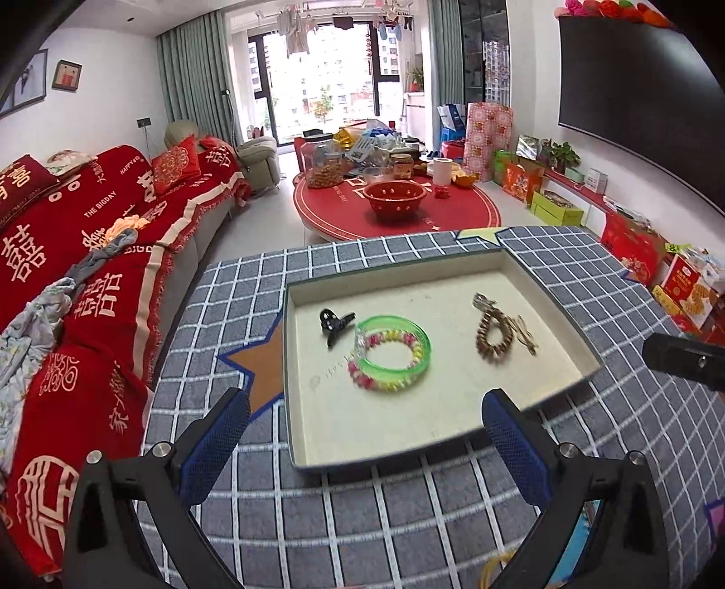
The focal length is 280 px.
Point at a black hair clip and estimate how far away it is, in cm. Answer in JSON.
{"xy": [333, 325], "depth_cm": 28.1}
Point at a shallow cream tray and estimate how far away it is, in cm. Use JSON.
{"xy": [338, 424], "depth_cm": 22.0}
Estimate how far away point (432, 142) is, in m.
2.875
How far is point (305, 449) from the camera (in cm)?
20.4
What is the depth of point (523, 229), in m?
0.447
